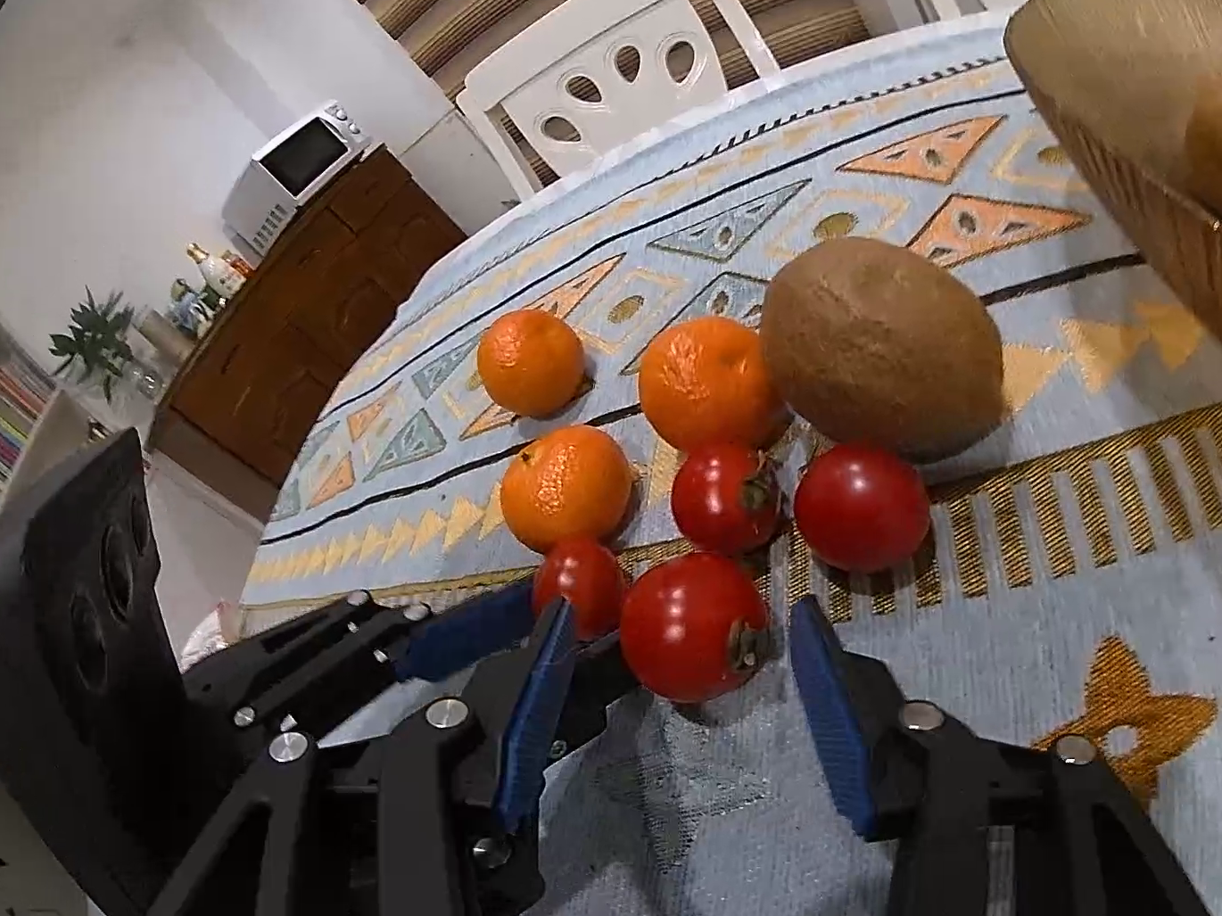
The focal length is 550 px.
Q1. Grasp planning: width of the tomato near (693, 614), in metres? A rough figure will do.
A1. 0.03

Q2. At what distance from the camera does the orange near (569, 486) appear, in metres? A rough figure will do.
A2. 0.16

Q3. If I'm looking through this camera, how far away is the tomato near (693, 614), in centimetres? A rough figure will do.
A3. 11

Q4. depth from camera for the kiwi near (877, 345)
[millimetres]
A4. 104

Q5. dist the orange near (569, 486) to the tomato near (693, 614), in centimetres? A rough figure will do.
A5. 6

